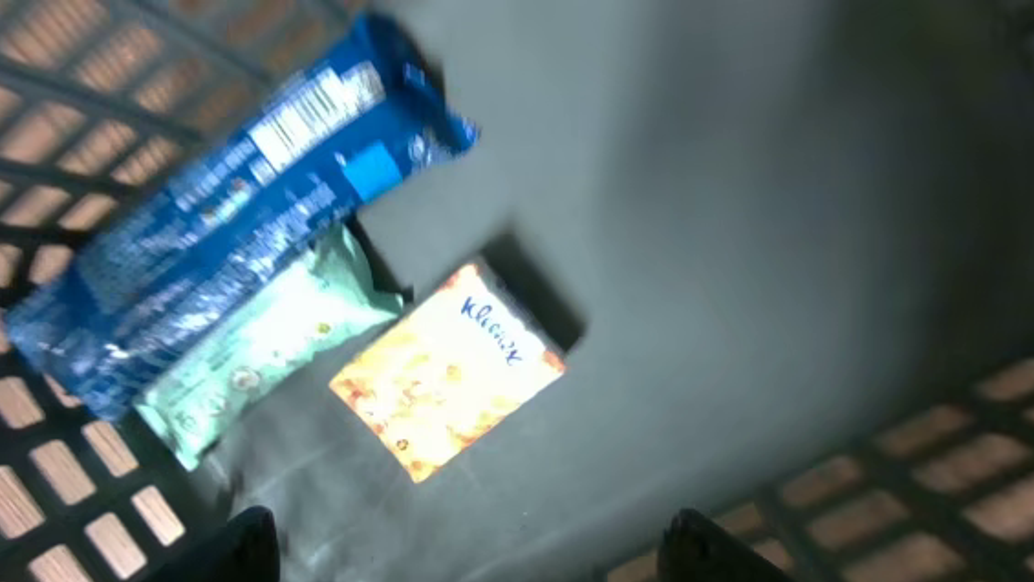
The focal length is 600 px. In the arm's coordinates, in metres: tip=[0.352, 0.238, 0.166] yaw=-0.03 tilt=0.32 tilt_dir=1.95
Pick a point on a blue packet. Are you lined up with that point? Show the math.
Blue packet: pixel (357, 127)
Spot straight below the gripper: (508, 372)
Gap right in the image ≈ -0.054 m
Gap up in the image ≈ 0.085 m
Image right, in the arm's axes = (cos(yaw), sin(yaw)) = (cos(-0.03), sin(-0.03)) = (1.000, -0.030)
Image up, in the arm's axes = (-sin(yaw), cos(yaw)) = (0.030, 1.000)
Move = gap right * image right + gap up * image up = -0.054 * (1.000, -0.030) + 0.085 * (0.030, 1.000) = (-0.051, 0.087) m
Target = tip + move = (0.352, 0.238) + (-0.051, 0.087) = (0.301, 0.325) m
Distance to move = sqrt((-0.051)^2 + 0.087^2) = 0.101 m
Lined up (within 0.02 m)? 0.101 >= 0.02, so no
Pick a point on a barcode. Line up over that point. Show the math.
Barcode: pixel (328, 101)
Spot straight below the gripper: (508, 372)
Gap right in the image ≈ -0.064 m
Gap up in the image ≈ 0.094 m
Image right, in the arm's axes = (cos(yaw), sin(yaw)) = (cos(-0.03), sin(-0.03)) = (1.000, -0.030)
Image up, in the arm's axes = (-sin(yaw), cos(yaw)) = (0.030, 1.000)
Move = gap right * image right + gap up * image up = -0.064 * (1.000, -0.030) + 0.094 * (0.030, 1.000) = (-0.061, 0.096) m
Target = tip + move = (0.352, 0.238) + (-0.061, 0.096) = (0.291, 0.334) m
Distance to move = sqrt((-0.061)^2 + 0.096^2) = 0.114 m
Lined up before the move (within 0.02 m)? 0.114 >= 0.02, so no
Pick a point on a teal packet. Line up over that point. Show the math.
Teal packet: pixel (317, 308)
Spot straight below the gripper: (508, 372)
Gap right in the image ≈ -0.073 m
Gap up in the image ≈ 0.021 m
Image right, in the arm's axes = (cos(yaw), sin(yaw)) = (cos(-0.03), sin(-0.03)) = (1.000, -0.030)
Image up, in the arm's axes = (-sin(yaw), cos(yaw)) = (0.030, 1.000)
Move = gap right * image right + gap up * image up = -0.073 * (1.000, -0.030) + 0.021 * (0.030, 1.000) = (-0.072, 0.023) m
Target = tip + move = (0.352, 0.238) + (-0.072, 0.023) = (0.280, 0.261) m
Distance to move = sqrt((-0.072)^2 + 0.023^2) = 0.076 m
Lined up before the move (within 0.02 m)? 0.076 >= 0.02, so no
